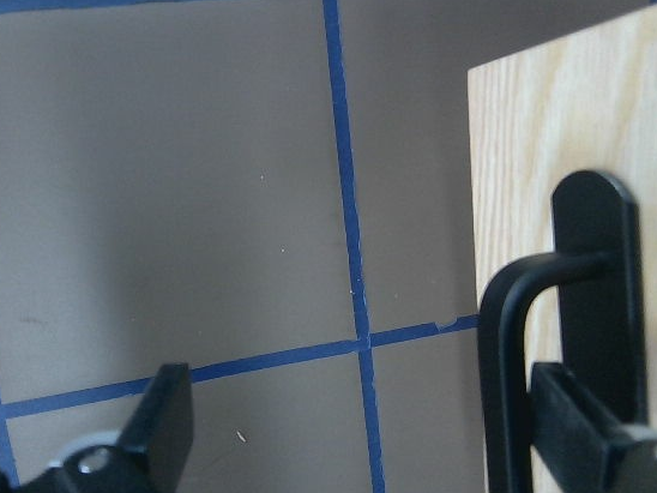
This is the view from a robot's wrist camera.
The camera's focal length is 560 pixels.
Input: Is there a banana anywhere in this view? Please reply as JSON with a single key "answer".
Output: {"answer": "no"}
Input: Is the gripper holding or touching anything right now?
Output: The gripper's right finger appears to be against the black handle, but it doesn't look like the handle is gripped between both fingers.
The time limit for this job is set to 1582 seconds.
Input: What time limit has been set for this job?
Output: The time limit for this job is 1582 seconds.
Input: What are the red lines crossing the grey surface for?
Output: The lines are blue, not red; their purpose isn't shown.
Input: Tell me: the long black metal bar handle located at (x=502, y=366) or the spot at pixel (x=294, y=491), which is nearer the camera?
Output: The long black metal bar handle located at (x=502, y=366)
